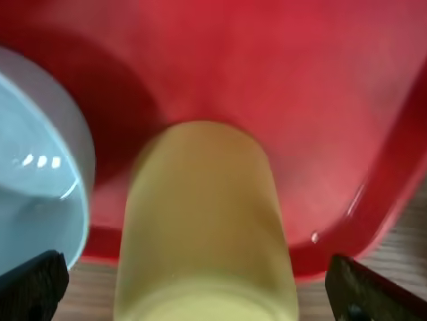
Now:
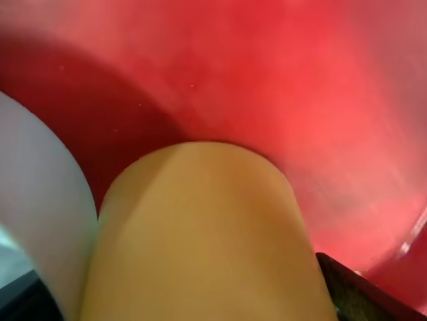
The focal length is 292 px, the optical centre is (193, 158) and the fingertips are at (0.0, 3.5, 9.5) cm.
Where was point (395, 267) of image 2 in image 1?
[338, 231]
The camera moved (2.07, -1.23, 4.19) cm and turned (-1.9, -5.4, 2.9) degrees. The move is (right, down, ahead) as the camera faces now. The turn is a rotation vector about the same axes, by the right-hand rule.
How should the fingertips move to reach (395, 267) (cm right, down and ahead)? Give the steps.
Same point in image 1: (338, 231)
Lens distortion: small
Without the rotation = (338, 231) rotated by (1.9, 5.4, -2.9) degrees = (376, 216)
Disparity in y = 216 − 267 = -51 px
Pixels from centre = 216 − 158 = 58 px
Depth = (focal length × move down − pixels from centre × move ahead) / disparity = (292 × (-1.23) − 58 × 4.19) / (-51) = (-359.16 − 243.02) / (-51) = -602.18 / (-51) = 11.8 cm
Right of the camera ≈ 8.3 cm
Down from the camera ≈ 4.5 cm
From the fingertips = (right, down, depth) − fingertips = (8.3, 4.5, 11.8) − (0.0, 3.5, 9.5) = (8.3, 1.0, 2.3) cm
Between the fingers? no
